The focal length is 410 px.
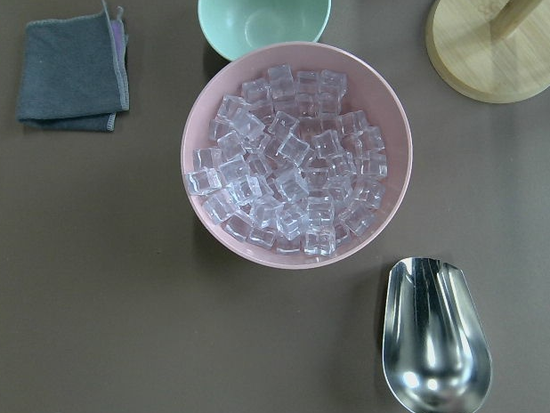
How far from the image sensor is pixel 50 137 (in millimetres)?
477

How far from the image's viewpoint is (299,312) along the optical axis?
0.43 m

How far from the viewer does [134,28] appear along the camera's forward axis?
481mm

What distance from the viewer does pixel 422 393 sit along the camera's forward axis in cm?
38.5

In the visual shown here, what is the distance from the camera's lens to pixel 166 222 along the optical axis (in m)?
0.46

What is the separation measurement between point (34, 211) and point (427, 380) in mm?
456

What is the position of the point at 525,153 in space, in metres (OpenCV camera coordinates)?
(0.260, -0.055, 0.427)

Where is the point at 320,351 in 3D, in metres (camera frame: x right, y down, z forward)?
(0.047, 0.149, 0.425)

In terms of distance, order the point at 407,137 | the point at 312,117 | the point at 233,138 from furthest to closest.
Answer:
the point at 312,117 → the point at 233,138 → the point at 407,137

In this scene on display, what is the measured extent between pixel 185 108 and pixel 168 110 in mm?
20

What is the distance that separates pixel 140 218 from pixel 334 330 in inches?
9.55

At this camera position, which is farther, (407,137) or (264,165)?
(264,165)

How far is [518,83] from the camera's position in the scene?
426 mm

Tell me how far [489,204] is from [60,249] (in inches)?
18.34

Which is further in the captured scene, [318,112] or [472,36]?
[472,36]

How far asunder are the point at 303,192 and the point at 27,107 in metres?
0.33

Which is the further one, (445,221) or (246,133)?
(445,221)

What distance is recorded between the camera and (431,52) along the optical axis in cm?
44.2

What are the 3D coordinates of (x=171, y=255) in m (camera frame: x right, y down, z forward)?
(-0.114, 0.053, 0.450)

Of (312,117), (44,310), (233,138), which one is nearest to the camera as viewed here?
(233,138)

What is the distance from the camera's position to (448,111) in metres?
0.44

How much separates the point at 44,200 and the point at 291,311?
0.31 meters

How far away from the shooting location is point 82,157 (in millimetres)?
471
